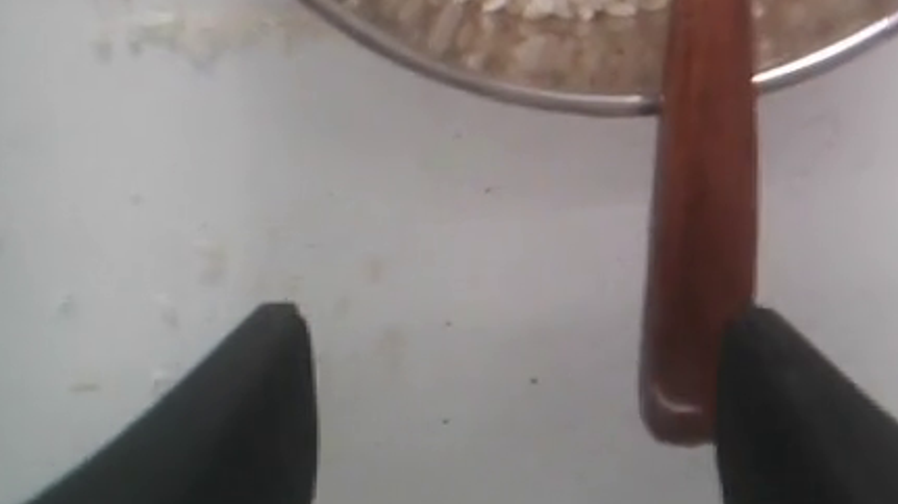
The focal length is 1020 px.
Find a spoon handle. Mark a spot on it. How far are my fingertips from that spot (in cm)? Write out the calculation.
Where the fingertips would meet: pixel (513, 424), depth ≈ 12.0 cm
Spoon handle: pixel (705, 117), depth ≈ 13.9 cm
Forward = object depth - fingertip depth = 13.9 - 12.0 = 1.9 cm
Right of the fingertips ≈ 2.6 cm
Down from the fingertips ≈ -3.7 cm
Straight-line distance = sqrt(forward^2 + right^2 + down^2) = sqrt(1.9^2 + 2.6^2 + (-3.7)^2) = 4.9 cm
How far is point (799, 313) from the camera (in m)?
0.248
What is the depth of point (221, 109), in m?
0.208
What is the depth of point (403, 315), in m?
0.229
